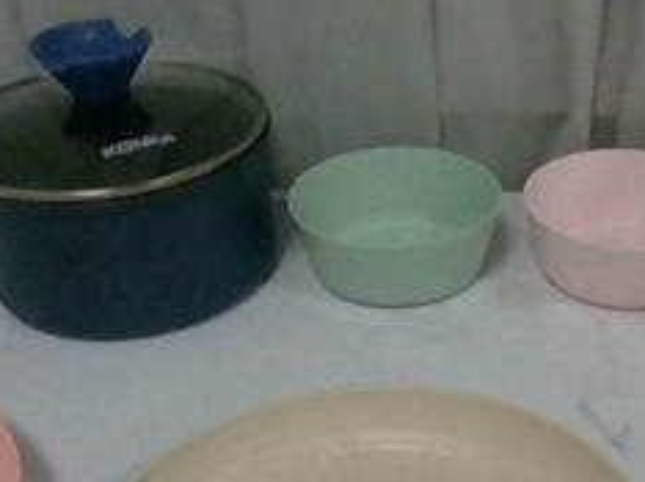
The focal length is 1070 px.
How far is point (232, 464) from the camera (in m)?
0.466
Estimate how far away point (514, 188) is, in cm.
62.3
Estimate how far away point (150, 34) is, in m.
0.576
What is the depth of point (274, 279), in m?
0.610
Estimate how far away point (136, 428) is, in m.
0.514
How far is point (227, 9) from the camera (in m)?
0.606
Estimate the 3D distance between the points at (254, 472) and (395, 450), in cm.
6.7
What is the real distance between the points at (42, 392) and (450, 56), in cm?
29.9
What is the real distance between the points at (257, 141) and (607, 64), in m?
0.213
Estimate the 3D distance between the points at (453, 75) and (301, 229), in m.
0.135
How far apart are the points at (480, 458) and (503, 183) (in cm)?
20.6
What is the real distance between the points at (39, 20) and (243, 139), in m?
0.144
